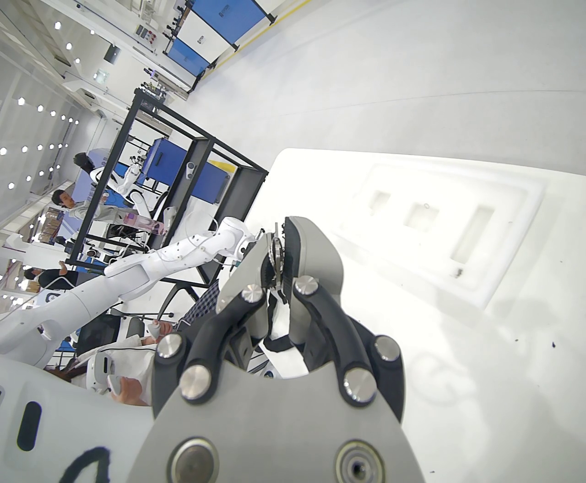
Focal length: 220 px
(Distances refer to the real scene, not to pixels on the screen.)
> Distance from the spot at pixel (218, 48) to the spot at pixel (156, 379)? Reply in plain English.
The Euclidean distance from the spot at pixel (156, 379) to the spot at pixel (218, 48) measures 228.7 inches.
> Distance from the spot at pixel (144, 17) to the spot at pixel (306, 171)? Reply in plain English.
The Euclidean distance from the spot at pixel (306, 171) to the spot at pixel (144, 17) measures 243.2 inches.
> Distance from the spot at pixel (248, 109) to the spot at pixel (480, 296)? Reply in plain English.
The Euclidean distance from the spot at pixel (480, 296) to the spot at pixel (248, 109) measures 124.1 inches.
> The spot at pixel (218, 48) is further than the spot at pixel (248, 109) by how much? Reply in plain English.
With the spot at pixel (248, 109) set to zero depth, the spot at pixel (218, 48) sits at 56.5 inches.
